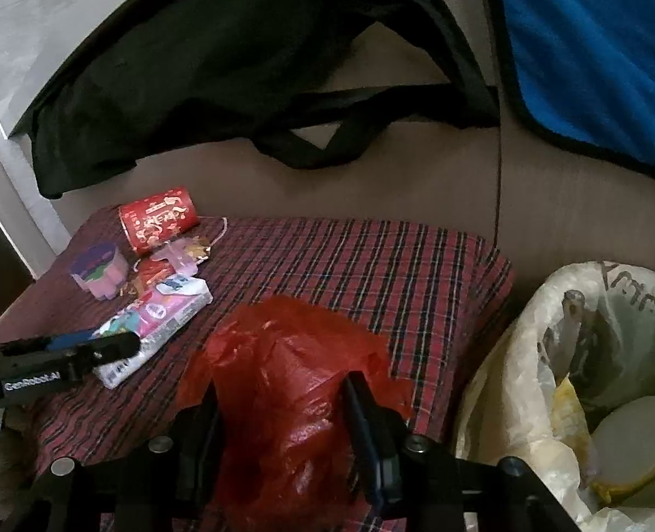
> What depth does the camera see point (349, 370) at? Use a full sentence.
The range from the camera to point (349, 370) is 11.0 centimeters.
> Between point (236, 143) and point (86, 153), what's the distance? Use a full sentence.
The distance of point (236, 143) from point (86, 153) is about 27.1 centimeters.
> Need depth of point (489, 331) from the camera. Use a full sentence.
Measured from the camera, point (489, 331) is 23.5 centimeters away.
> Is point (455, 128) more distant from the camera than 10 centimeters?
Yes
